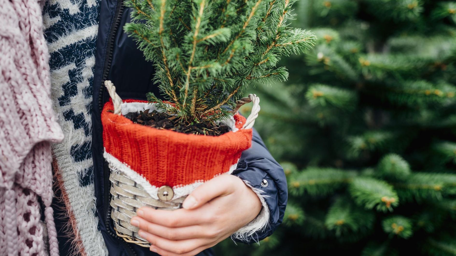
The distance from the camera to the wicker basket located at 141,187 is 0.431 m.
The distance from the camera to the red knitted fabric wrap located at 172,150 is 0.405 m.
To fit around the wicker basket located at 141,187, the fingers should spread 0.164 m.
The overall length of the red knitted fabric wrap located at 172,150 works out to 0.147 m.
